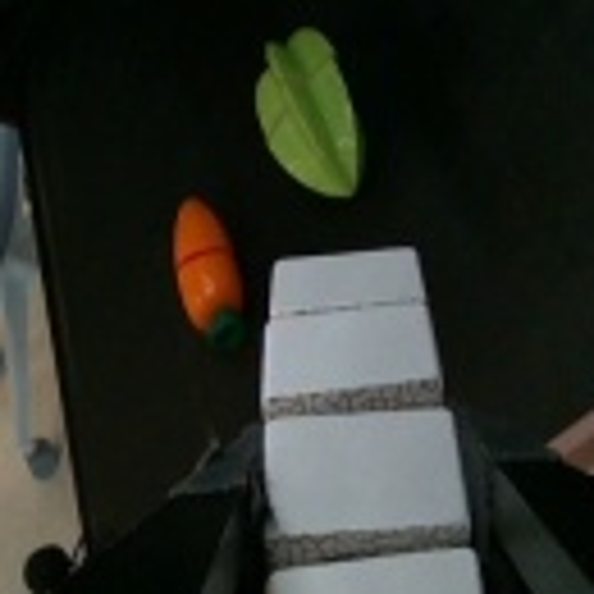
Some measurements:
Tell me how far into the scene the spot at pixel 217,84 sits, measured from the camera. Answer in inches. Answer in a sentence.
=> In this image, the depth of the spot at pixel 217,84 is roughly 19.3 inches.
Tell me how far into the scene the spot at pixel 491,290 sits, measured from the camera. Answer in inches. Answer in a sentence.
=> In this image, the depth of the spot at pixel 491,290 is roughly 12.7 inches.
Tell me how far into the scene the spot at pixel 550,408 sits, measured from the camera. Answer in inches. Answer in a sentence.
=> In this image, the depth of the spot at pixel 550,408 is roughly 11.4 inches.
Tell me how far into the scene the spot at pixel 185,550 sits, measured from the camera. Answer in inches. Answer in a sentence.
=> In this image, the depth of the spot at pixel 185,550 is roughly 3.7 inches.
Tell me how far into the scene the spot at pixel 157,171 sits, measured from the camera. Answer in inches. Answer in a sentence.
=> In this image, the depth of the spot at pixel 157,171 is roughly 20.2 inches.
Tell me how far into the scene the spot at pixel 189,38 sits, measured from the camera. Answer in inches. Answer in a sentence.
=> In this image, the depth of the spot at pixel 189,38 is roughly 20.7 inches.
